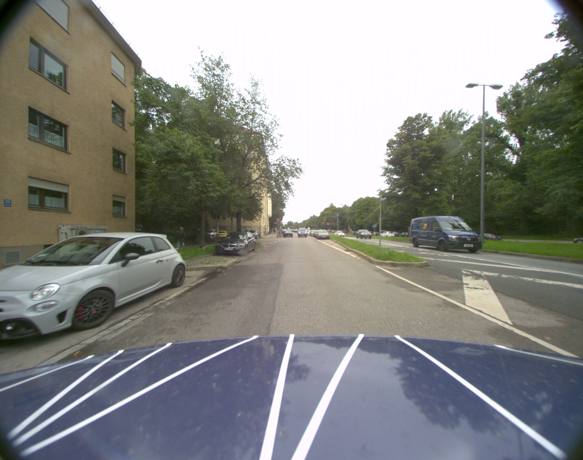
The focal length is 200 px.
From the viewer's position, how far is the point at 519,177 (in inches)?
1559

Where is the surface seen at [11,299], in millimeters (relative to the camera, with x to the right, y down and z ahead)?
(-3715, 881, 2704)

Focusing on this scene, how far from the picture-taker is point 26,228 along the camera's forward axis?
794 cm

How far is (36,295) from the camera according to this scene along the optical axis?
9.13ft

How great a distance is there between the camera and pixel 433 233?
572 inches

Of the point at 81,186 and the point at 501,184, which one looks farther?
the point at 501,184

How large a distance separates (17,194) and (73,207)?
2.08 metres

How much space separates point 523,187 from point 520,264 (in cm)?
3890

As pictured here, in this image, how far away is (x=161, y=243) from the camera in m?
5.20

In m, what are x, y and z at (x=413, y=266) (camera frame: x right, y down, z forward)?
(4.34, 1.24, 7.36)

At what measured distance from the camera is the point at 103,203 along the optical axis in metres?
11.4

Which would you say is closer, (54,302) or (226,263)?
(54,302)

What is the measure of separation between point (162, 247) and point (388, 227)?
8448cm

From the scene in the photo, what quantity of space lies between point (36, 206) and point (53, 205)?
666mm

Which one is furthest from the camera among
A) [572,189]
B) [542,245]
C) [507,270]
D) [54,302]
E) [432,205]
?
[572,189]

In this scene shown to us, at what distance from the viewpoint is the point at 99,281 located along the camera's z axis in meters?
3.40

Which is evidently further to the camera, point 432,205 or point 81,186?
point 432,205

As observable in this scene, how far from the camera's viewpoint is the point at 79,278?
3.20 metres

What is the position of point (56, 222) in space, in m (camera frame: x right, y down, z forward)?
(-10.42, -0.44, 9.03)

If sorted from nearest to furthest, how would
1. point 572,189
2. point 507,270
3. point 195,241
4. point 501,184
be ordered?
point 507,270
point 195,241
point 572,189
point 501,184

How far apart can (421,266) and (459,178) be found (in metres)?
48.2

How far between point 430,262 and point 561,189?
114 ft

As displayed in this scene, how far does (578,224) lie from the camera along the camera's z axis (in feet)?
117
